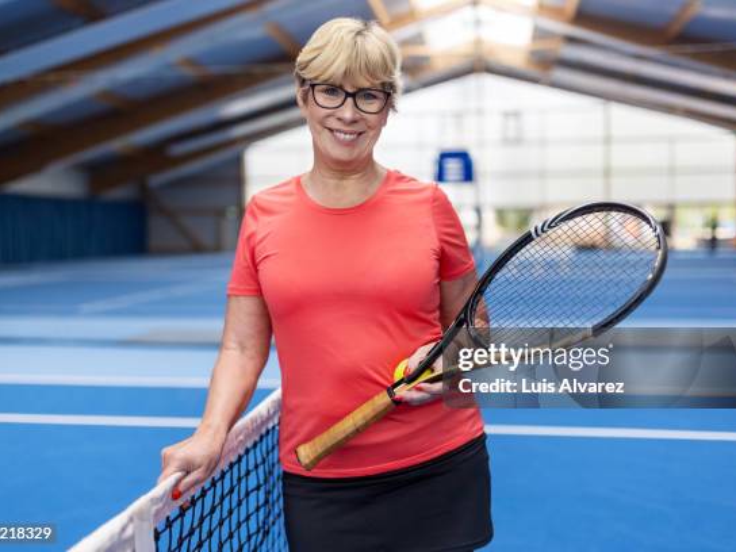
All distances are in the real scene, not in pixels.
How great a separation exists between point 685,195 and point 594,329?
2412 centimetres

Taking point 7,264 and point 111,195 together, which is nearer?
point 7,264

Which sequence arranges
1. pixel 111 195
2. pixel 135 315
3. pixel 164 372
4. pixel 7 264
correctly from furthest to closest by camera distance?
pixel 111 195 → pixel 7 264 → pixel 135 315 → pixel 164 372

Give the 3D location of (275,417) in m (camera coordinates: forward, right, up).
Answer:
(2.13, -0.26, -0.39)

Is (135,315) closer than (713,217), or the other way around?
(135,315)

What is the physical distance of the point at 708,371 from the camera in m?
1.88

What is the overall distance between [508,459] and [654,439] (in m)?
0.82

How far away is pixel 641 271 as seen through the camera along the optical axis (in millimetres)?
1703

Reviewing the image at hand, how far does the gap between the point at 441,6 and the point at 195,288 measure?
8.33 meters

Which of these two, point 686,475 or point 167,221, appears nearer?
point 686,475

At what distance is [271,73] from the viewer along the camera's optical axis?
17.2 m

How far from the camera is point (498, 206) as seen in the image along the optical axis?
79.7 feet

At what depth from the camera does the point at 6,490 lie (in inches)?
125

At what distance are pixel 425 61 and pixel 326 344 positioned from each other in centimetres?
1942

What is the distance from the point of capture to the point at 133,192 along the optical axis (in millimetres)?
26469

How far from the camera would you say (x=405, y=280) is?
123 centimetres

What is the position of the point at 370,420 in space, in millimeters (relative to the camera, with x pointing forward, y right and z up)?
(1230, 3, -230)

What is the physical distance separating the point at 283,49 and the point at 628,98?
399 inches

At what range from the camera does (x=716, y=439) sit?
150 inches

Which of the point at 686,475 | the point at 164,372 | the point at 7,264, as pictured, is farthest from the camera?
the point at 7,264

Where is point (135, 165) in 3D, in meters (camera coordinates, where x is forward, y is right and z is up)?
(23.16, -6.97, 3.31)

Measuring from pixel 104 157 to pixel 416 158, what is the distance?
31.0ft

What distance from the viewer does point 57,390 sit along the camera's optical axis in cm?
502
